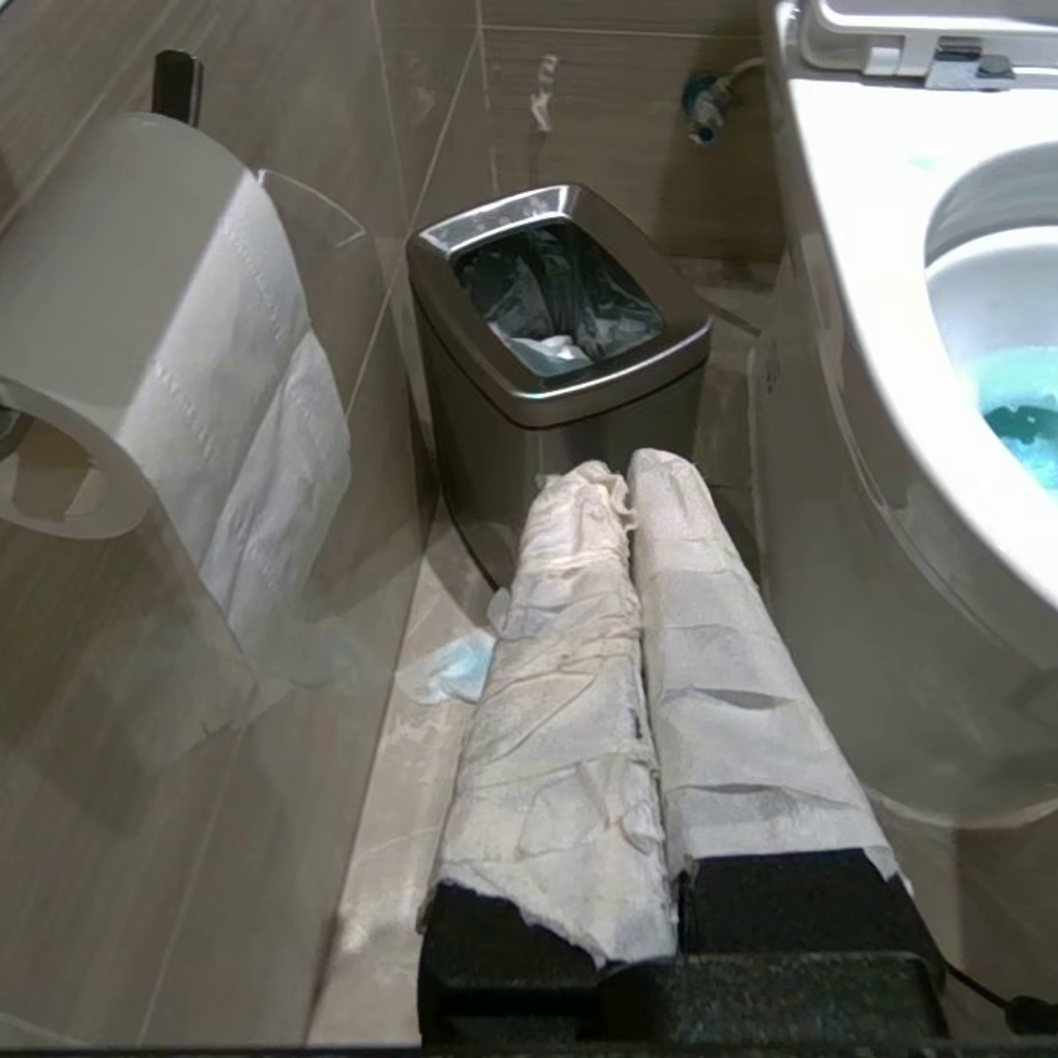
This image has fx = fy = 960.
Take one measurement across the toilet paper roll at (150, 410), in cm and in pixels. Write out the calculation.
Actual size ≈ 10.7 cm
Opposite edges: (78, 537), (270, 202)
Size in pixels = √((270 − 78)² + (537 − 202)²) = 386 px
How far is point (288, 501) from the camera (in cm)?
31.1
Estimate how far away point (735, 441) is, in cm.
104.6
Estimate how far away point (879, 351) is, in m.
0.498
